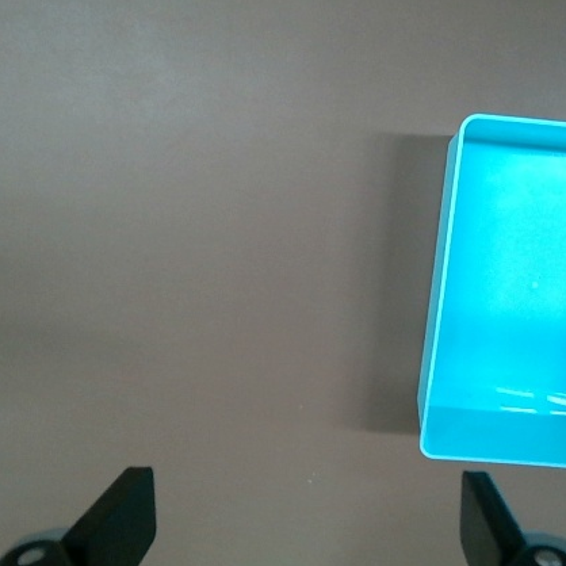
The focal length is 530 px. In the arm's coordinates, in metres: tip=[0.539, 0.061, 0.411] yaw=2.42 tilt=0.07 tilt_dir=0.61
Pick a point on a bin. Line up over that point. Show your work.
Bin: at (440, 290)
Going straight down, the gripper lands at: (339, 277)
Error right in the image ≈ 0.094 m
Error up in the image ≈ 0.001 m
Image right, in the arm's axes = (cos(yaw), sin(yaw)) = (cos(2.42), sin(2.42)) = (-0.751, 0.661)
Image up, in the arm's axes = (-sin(yaw), cos(yaw)) = (-0.661, -0.751)
Move = error right · image right + error up · image up = 0.094 · (-0.751, 0.661) + 0.001 · (-0.661, -0.751) = (-0.071, 0.061) m
Target = tip + move = (0.539, 0.061) + (-0.071, 0.061) = (0.468, 0.122) m
Distance to move = √((-0.071)² + 0.061²) = 0.094 m
Lined up already (within 0.02 m)? 0.094 ≥ 0.02, so no
